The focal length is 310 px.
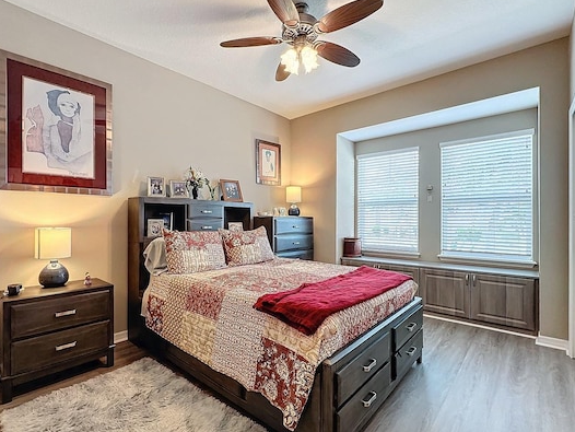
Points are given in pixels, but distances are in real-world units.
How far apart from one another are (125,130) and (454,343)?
3994 millimetres

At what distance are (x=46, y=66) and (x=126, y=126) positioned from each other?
81cm

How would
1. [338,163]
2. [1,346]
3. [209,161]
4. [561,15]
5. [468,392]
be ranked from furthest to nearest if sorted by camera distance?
1. [338,163]
2. [209,161]
3. [561,15]
4. [468,392]
5. [1,346]

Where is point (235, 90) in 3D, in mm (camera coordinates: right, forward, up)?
(-726, 4239, 1723)

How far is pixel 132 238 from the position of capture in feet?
10.1

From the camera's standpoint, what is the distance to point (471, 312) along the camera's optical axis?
3846 millimetres

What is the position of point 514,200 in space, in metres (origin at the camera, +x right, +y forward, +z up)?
(2.74, 4.03, 0.19)

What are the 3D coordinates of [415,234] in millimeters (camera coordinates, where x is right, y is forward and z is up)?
(1874, 4776, -275)

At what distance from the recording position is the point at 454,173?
4.46 meters

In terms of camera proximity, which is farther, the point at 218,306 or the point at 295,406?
the point at 218,306

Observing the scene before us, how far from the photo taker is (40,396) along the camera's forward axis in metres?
2.04

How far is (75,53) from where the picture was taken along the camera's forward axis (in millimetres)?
2793

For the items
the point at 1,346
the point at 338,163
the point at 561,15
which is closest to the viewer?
the point at 1,346

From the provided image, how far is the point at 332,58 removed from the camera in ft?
8.95

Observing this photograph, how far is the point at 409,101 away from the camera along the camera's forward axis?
4.18 meters

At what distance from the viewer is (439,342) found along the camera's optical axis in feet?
10.7

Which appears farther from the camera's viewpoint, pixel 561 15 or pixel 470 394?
pixel 561 15

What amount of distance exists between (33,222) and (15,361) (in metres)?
1.11

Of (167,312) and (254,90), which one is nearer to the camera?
(167,312)

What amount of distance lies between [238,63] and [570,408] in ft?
13.2

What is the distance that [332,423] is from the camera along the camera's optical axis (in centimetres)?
158

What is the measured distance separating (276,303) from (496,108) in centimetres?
377

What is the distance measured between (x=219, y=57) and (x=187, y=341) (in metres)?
2.86
